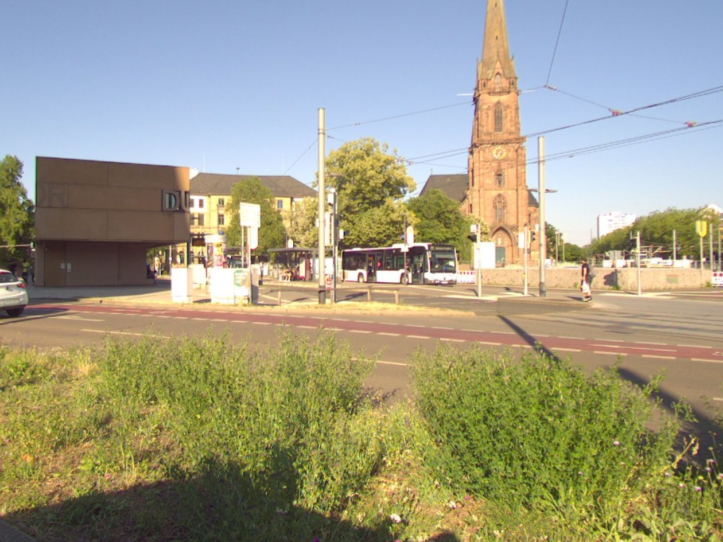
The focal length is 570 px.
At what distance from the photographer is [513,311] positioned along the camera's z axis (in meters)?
20.8

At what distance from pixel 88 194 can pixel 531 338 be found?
2837cm

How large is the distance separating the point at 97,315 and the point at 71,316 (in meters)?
0.78

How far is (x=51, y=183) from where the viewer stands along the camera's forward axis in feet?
102

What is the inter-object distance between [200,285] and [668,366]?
2637 centimetres

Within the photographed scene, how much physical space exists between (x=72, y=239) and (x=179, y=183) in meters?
7.31

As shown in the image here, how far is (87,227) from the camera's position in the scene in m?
32.1

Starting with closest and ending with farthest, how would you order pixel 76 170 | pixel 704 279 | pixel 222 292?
pixel 222 292
pixel 76 170
pixel 704 279

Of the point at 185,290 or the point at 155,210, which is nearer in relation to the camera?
the point at 185,290

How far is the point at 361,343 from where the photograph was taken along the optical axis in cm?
1110

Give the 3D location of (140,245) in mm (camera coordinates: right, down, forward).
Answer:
(-14252, -1614, 35440)

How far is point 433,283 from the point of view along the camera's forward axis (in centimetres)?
3879

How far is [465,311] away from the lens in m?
20.7

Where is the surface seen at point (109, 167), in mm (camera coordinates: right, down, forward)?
(-15211, -6100, 32748)

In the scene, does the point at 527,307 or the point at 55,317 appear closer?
the point at 55,317

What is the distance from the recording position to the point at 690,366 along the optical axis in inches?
366

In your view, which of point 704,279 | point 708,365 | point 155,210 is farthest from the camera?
point 704,279

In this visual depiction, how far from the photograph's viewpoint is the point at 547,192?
89.8 ft

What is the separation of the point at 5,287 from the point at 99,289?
68.5ft

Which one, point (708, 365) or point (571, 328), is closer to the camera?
point (708, 365)

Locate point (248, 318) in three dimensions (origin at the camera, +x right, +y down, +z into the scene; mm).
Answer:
(-3168, 1280, 15753)

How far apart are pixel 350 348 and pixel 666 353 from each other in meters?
5.43

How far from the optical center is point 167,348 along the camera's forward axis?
1033 cm
